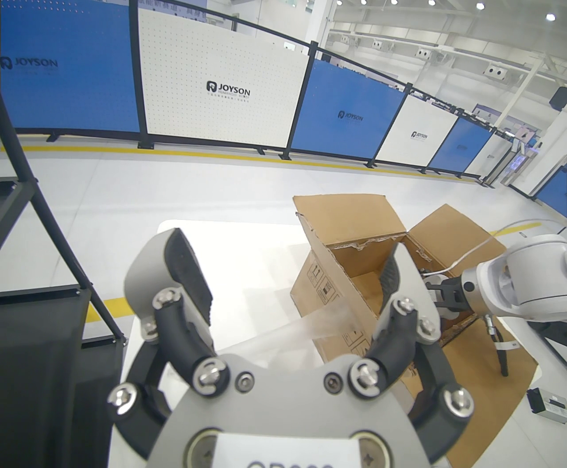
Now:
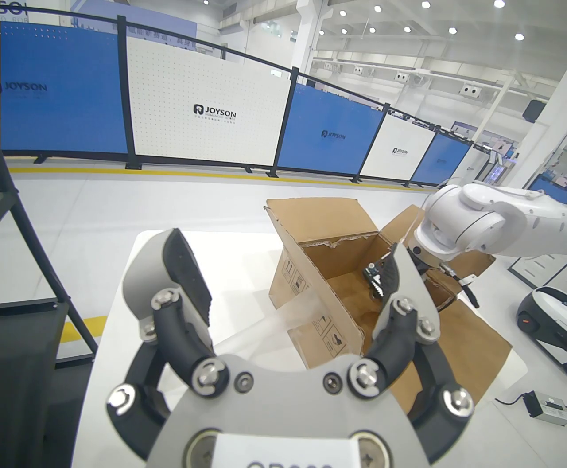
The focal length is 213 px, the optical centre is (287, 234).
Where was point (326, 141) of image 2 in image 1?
[342, 122]
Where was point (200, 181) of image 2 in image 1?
[212, 162]
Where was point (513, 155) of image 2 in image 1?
[536, 144]
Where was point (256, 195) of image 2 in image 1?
[270, 178]
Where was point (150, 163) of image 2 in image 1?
[162, 143]
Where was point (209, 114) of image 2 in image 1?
[223, 91]
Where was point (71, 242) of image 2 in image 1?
[88, 223]
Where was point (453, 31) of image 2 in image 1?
[481, 6]
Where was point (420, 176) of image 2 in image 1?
[438, 162]
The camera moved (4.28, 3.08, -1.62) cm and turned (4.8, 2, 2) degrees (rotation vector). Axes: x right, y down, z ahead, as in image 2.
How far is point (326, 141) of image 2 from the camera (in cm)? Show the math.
Match in image 1: (342, 122)
Lens distortion: small
Without the rotation = (342, 122) rotated by (-4.8, -2, -2) degrees = (329, 143)
Disparity in x = 329 - 326 = 3 px, too small to triangulate
Depth ≈ 274.6 cm
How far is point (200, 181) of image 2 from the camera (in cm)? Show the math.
Match in image 1: (212, 162)
Lens distortion: small
Without the rotation = (212, 162) rotated by (-4.8, -2, -2) degrees = (203, 183)
Disparity in x = 203 - 200 = 3 px, too small to triangulate
Depth ≈ 216.3 cm
